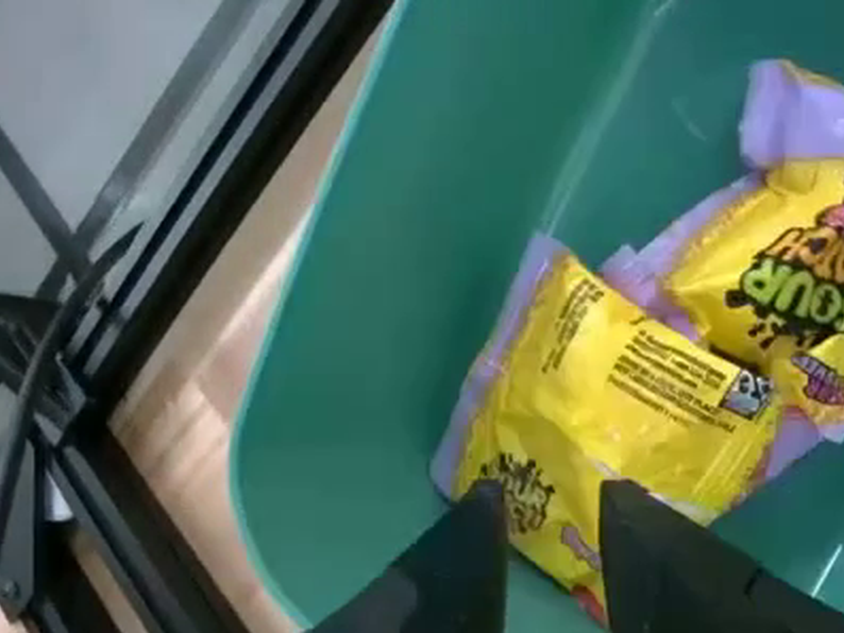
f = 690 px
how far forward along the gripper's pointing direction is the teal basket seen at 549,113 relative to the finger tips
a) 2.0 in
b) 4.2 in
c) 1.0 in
b
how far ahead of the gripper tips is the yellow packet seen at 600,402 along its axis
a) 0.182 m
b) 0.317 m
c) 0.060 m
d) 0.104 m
c
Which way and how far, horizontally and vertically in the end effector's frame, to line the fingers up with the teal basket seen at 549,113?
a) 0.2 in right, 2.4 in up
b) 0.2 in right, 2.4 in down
a
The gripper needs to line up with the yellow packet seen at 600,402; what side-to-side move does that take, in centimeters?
1.6 cm right
